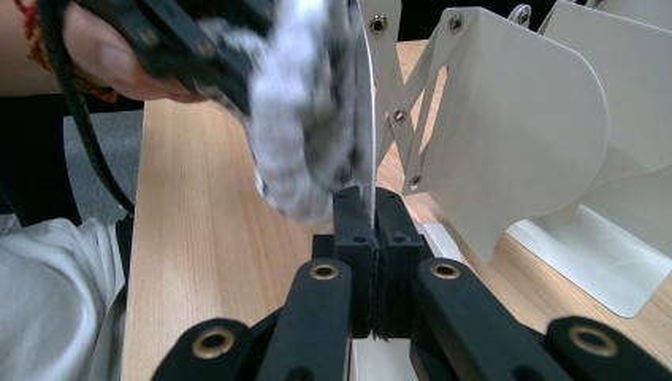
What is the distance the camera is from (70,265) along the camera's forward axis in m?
0.274

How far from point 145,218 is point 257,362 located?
0.824ft

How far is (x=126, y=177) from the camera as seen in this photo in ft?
3.732

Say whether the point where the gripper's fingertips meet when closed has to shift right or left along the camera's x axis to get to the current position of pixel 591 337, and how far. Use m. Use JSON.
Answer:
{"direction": "right", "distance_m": 0.031}

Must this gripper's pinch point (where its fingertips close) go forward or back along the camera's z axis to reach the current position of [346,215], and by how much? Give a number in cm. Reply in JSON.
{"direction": "back", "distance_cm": 2.0}

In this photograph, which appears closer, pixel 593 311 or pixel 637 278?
pixel 593 311

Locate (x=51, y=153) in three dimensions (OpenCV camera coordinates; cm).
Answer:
(-34.0, -4.5, 40.9)

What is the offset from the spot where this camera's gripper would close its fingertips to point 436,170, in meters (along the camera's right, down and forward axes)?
(0.063, -0.020, 0.131)

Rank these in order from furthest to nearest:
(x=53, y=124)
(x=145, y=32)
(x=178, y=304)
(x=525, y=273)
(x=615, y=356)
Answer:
(x=53, y=124)
(x=525, y=273)
(x=178, y=304)
(x=145, y=32)
(x=615, y=356)

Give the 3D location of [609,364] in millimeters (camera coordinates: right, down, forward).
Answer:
(39, 25, 49)

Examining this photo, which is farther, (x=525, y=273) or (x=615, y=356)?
(x=525, y=273)

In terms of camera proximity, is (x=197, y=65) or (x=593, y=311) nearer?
(x=197, y=65)

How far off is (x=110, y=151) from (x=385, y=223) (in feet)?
4.639

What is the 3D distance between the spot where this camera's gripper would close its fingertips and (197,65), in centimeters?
9.4

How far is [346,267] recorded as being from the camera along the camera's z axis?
0.235 feet

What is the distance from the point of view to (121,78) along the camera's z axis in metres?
0.164

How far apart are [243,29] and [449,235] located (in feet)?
0.671

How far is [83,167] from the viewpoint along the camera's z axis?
1.236 meters

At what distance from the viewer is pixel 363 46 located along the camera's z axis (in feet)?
0.416

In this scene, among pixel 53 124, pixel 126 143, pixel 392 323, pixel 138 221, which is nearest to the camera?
pixel 392 323

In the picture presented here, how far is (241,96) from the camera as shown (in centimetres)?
13.9

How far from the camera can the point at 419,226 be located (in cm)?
27.7

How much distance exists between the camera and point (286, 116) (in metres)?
0.113

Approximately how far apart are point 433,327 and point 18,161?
50.3 centimetres

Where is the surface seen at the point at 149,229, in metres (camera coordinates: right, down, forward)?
(-0.142, 0.030, 0.262)
